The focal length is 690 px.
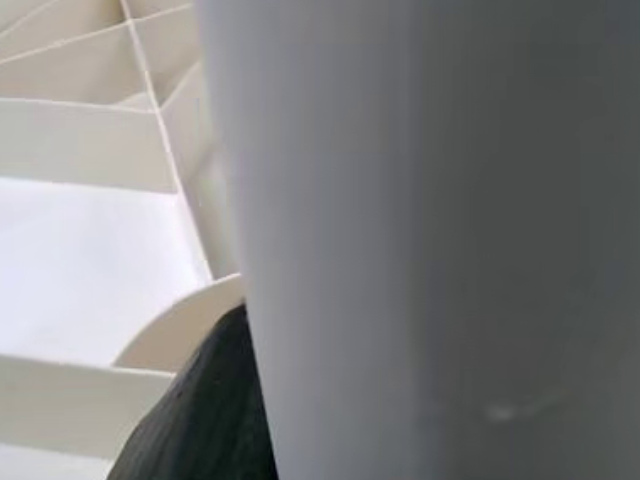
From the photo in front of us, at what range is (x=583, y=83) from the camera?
0.148 ft

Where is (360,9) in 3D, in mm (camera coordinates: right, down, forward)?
(3, -16, 47)

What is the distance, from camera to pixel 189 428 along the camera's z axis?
63 mm

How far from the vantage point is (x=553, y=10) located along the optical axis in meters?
0.043

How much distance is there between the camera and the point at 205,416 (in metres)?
0.063

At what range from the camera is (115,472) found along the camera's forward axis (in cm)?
6.6

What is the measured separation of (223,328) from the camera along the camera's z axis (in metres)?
0.072

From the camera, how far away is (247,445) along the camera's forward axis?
61 millimetres

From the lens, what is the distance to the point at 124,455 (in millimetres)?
68

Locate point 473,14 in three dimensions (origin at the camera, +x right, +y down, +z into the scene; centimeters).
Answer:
(1.0, -1.5, 4.4)

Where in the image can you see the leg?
(522, 168)
